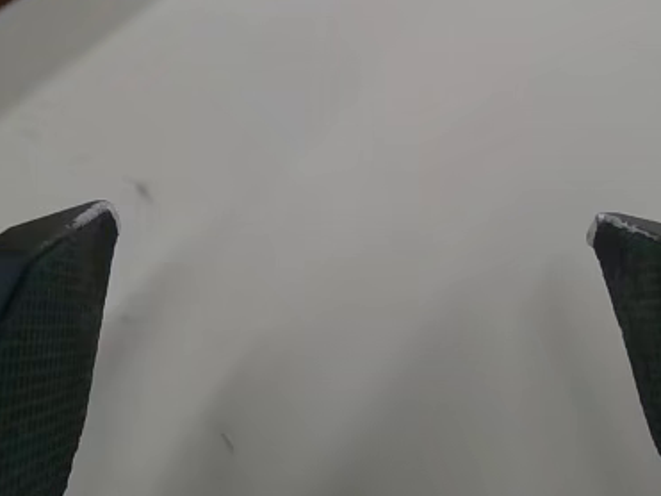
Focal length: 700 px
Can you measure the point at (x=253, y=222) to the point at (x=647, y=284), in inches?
2.9

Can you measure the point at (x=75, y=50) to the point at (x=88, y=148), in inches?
1.4

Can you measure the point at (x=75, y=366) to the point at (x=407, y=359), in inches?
2.3

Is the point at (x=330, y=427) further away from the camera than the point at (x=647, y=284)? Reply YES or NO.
YES

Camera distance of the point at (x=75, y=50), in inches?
6.8

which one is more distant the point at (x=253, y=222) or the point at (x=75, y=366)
point at (x=253, y=222)

